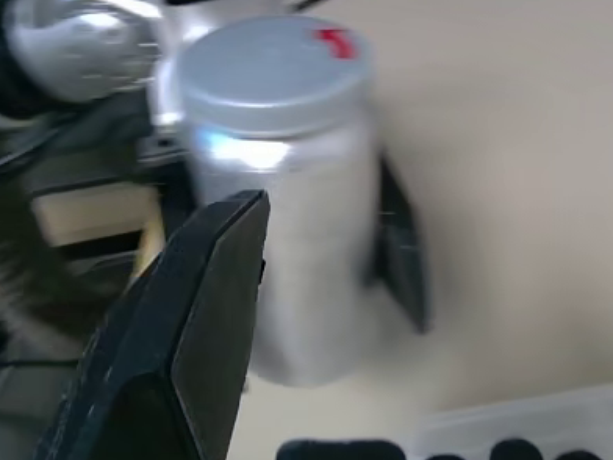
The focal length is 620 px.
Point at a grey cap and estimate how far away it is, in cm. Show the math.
Position in the image: (274, 75)
Edge pixels: (179, 76), (369, 76)
Span in the image = 369 − 179 = 190 px
Real span ≈ 4.5 cm
Distance = focal length × real span / span in the image = 620 × 4.5 / 190 = 14.7 cm
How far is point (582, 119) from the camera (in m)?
0.411
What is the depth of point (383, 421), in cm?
25.8
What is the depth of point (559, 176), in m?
0.367
